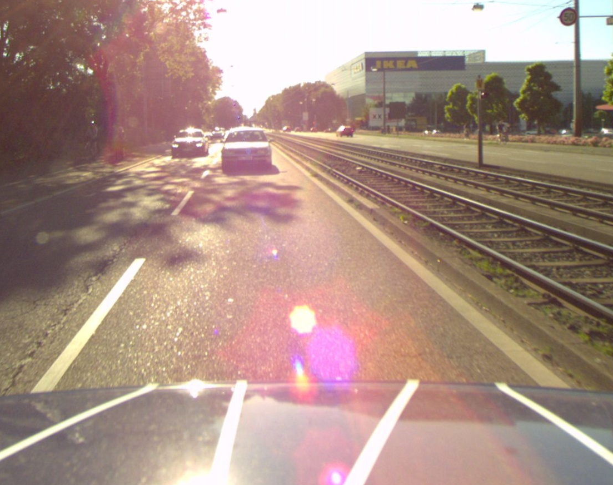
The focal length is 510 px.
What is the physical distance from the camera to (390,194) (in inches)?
532

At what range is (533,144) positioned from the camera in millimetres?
36583

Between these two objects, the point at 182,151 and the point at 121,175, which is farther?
the point at 182,151

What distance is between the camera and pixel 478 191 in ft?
45.3

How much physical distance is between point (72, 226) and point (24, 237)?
0.98 meters

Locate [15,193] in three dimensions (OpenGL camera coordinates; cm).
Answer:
(-745, 117, -1211)

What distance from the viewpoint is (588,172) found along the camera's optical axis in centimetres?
1808

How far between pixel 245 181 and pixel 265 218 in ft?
18.3

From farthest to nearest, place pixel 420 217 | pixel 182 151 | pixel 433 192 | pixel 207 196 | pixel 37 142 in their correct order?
pixel 182 151, pixel 37 142, pixel 433 192, pixel 207 196, pixel 420 217

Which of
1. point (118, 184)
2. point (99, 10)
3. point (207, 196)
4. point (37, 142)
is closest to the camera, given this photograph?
point (207, 196)

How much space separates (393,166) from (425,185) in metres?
6.23

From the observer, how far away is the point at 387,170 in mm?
18783

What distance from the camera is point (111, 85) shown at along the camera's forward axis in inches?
1306

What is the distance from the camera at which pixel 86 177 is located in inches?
635

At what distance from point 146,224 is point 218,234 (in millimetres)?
1709

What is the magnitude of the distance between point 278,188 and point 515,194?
5.95 m

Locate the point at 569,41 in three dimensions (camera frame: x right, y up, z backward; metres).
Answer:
(18.64, 14.49, -36.75)

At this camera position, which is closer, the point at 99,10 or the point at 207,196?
the point at 207,196

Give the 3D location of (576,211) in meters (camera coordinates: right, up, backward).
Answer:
(5.34, 0.74, -11.16)

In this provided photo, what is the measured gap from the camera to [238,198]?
11.0m

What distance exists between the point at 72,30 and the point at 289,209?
521 inches

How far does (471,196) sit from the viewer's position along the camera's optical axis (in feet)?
39.7

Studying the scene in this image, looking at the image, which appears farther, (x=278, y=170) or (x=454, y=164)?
(x=454, y=164)
